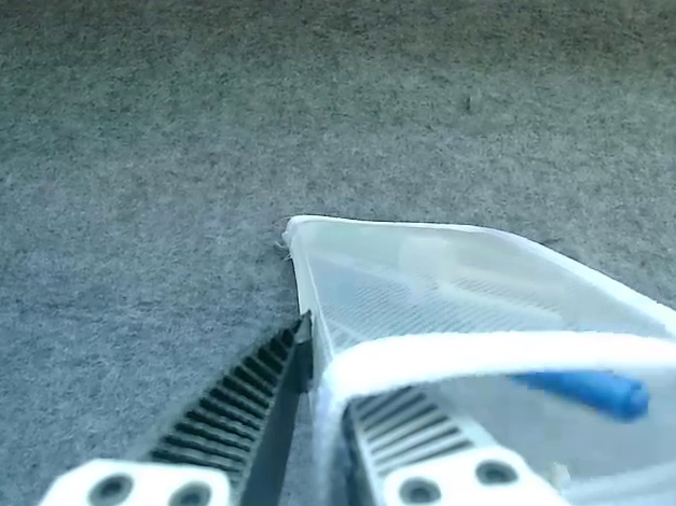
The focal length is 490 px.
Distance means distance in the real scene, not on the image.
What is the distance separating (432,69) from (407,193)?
0.115m

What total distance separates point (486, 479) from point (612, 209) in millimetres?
299

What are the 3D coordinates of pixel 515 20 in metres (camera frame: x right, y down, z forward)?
(0.145, -0.190, 0.398)

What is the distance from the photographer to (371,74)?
36.4cm

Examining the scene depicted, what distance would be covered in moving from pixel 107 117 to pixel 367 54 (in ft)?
0.636

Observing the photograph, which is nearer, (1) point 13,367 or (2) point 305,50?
(1) point 13,367

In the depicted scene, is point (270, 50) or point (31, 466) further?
point (270, 50)

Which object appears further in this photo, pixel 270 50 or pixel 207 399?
pixel 270 50

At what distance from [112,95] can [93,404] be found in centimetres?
21.2

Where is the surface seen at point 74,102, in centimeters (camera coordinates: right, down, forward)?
(-18.2, -10.4, 33.9)

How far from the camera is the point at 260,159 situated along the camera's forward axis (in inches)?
12.83

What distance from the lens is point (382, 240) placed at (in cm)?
28.9

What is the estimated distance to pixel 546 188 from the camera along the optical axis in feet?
1.072

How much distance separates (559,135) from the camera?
34.7 cm

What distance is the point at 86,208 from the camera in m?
0.303

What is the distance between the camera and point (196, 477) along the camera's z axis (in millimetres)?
76

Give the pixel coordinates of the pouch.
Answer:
(445, 285)

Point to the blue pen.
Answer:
[580,389]

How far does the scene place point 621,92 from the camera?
369 millimetres
